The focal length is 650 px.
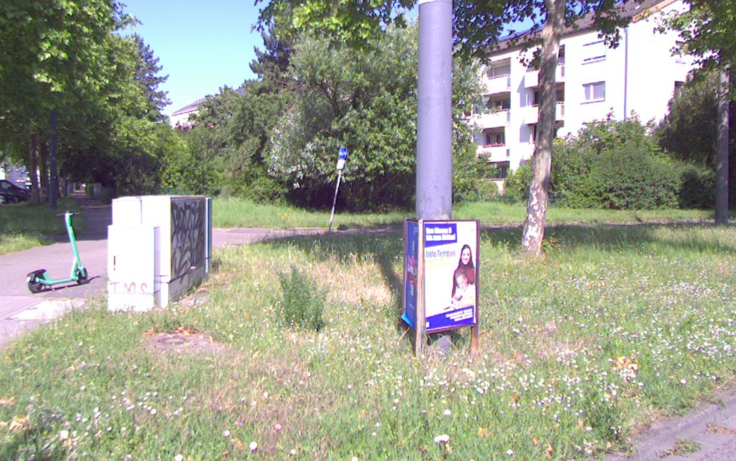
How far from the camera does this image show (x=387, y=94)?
2732cm

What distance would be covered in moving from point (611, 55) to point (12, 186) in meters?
47.3

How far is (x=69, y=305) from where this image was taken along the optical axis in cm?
841

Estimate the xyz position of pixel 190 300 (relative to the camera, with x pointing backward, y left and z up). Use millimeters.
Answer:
(-8777, 2464, -935)

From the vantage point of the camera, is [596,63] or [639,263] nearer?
[639,263]

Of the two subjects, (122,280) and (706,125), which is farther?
(706,125)

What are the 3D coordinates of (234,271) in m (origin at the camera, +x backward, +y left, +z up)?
(-11.59, 2.45, -0.72)

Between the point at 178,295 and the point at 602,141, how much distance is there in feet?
124

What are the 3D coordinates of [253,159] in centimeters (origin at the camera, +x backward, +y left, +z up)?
(-3465, 629, 371)

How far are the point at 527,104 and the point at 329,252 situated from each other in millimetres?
43037

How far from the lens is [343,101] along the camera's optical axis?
28.3 meters

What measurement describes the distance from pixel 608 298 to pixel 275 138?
23.3 metres

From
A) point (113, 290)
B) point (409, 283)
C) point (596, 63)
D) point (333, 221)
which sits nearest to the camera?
point (409, 283)

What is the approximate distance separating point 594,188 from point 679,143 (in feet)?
33.2

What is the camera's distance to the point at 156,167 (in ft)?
147

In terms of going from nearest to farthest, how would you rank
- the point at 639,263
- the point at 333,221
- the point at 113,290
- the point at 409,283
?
the point at 409,283
the point at 113,290
the point at 639,263
the point at 333,221

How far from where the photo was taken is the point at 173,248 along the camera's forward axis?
8.44m

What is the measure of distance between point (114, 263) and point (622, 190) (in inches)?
1305

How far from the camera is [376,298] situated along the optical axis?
8.19m

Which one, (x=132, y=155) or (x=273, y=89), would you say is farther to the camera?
(x=132, y=155)

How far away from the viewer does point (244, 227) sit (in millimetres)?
23360

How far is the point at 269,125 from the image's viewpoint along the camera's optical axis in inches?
1360

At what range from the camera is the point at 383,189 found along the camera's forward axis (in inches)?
1208
